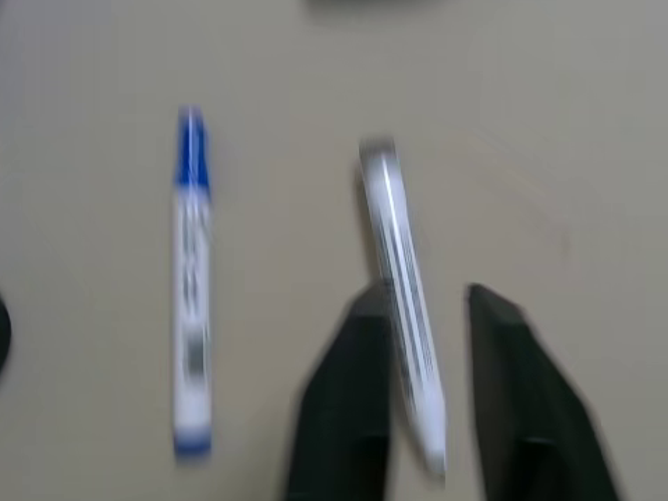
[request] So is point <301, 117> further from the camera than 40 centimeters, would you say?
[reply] No.
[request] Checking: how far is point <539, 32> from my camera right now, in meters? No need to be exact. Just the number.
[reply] 0.21
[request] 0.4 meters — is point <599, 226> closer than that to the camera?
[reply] Yes.
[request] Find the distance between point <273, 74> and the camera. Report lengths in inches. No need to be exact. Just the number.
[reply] 9
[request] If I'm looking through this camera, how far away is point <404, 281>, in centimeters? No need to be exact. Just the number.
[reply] 20
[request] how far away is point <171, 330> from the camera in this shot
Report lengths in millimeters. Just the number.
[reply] 227
